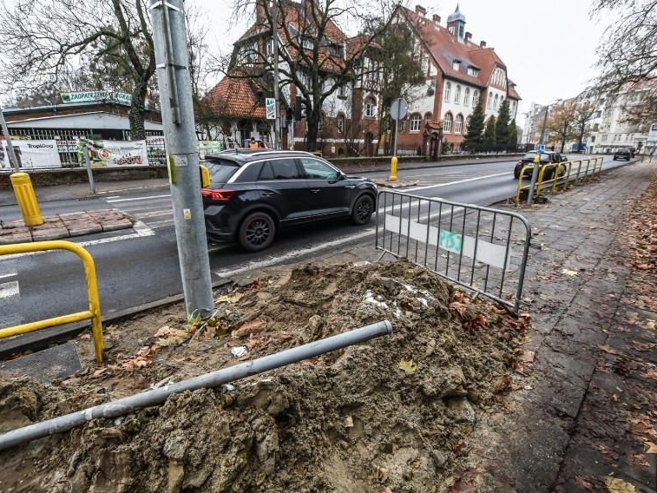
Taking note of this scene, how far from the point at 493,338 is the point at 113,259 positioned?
5.90 metres

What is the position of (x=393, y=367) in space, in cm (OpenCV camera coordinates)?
(48, 90, 261)

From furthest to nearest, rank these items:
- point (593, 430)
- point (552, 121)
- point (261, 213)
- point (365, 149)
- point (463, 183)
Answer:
point (552, 121)
point (365, 149)
point (463, 183)
point (261, 213)
point (593, 430)

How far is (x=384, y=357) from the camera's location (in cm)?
263

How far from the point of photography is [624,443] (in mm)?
2445

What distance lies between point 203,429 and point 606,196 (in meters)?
16.6

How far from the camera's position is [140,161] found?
17551mm

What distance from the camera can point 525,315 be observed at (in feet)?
13.4

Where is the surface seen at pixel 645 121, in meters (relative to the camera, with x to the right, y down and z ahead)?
(20.04, -7.89, 22.45)

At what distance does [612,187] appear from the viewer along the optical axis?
16.3 m

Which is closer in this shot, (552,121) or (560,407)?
(560,407)

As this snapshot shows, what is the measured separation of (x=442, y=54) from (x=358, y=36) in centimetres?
3608

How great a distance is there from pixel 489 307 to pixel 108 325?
4.36 meters

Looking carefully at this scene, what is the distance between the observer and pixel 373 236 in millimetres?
7480

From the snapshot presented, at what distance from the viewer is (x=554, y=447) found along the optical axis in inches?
95.0

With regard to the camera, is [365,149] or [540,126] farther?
[540,126]

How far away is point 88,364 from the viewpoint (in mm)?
3125

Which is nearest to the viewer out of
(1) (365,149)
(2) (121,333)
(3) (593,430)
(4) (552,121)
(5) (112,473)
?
(5) (112,473)

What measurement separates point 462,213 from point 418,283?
257 inches

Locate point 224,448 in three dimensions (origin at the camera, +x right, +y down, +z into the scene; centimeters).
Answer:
(-53, 103, 178)

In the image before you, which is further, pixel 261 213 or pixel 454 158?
pixel 454 158

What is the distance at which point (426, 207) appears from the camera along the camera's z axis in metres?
10.5

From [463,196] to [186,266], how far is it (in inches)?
447
